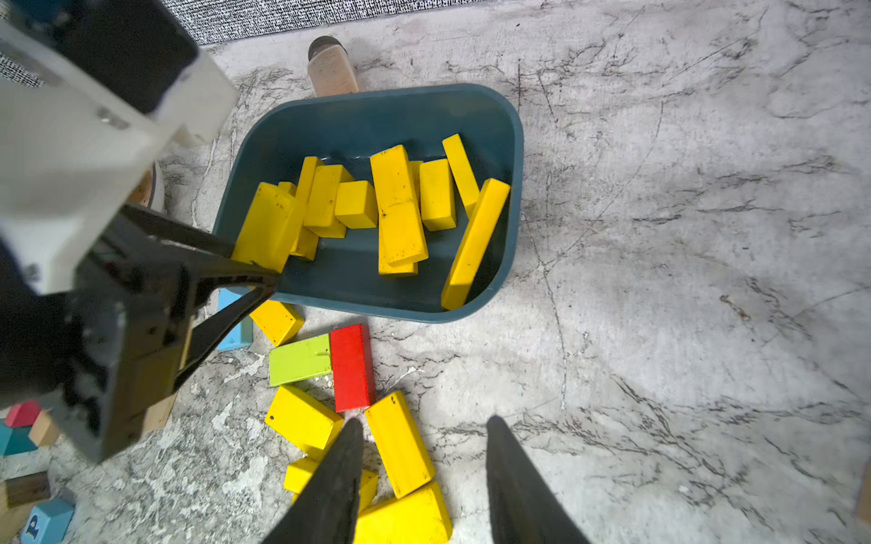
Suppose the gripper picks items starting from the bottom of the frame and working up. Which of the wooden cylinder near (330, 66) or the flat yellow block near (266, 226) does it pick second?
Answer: The wooden cylinder
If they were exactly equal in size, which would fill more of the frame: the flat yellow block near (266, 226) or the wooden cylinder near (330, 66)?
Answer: The flat yellow block
